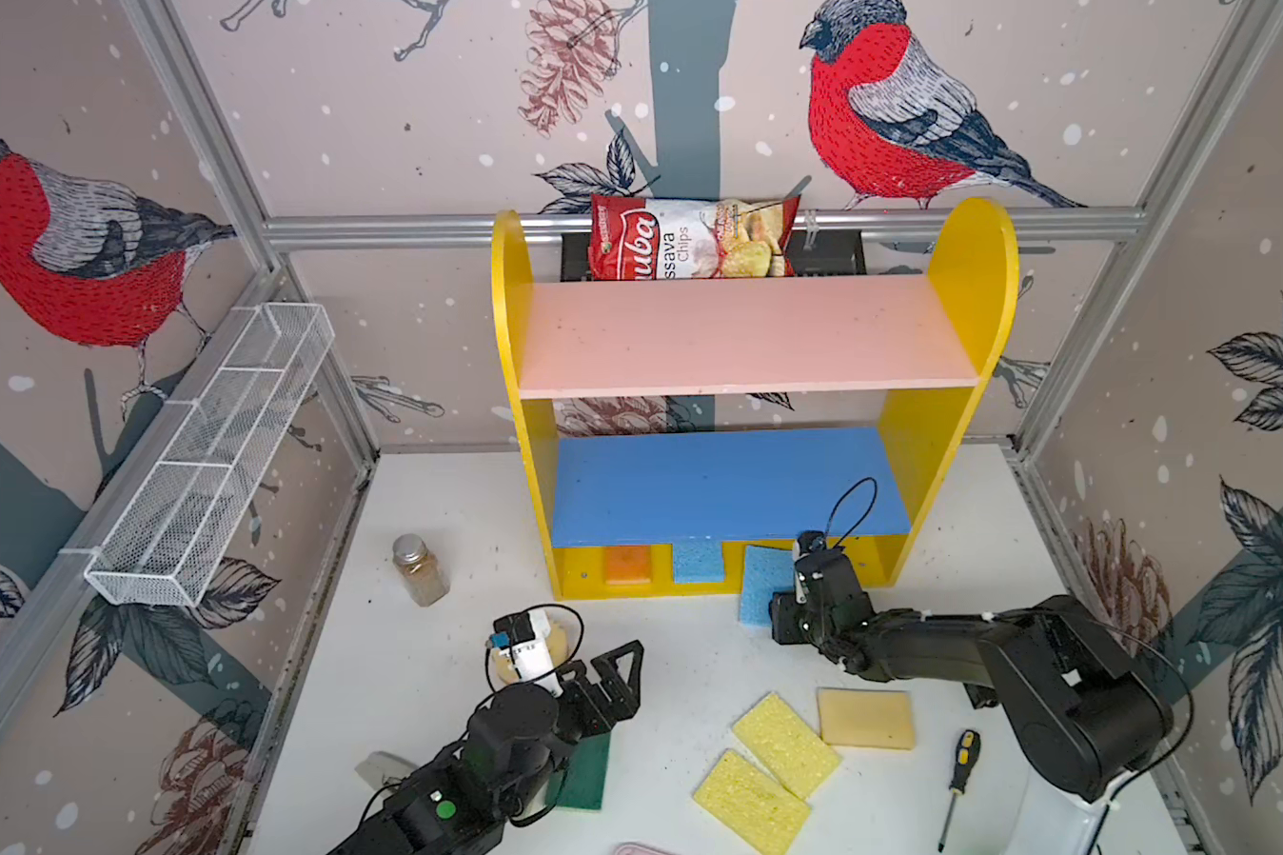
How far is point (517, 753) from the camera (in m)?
0.569
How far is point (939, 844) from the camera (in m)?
0.814
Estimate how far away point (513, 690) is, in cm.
59.2
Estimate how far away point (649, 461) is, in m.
0.987
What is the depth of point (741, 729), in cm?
89.2
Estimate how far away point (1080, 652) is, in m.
0.553
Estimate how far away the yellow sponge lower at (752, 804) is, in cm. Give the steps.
Physical size ≈ 12.9 cm
Edge pixels: (707, 769), (797, 839)
Size in pixels = √((797 − 707)² + (839 − 769)²) = 114 px
Focal length ≈ 690 px
Depth = focal length × physical size / size in pixels = 690 × 12.9 / 114 = 78.1 cm
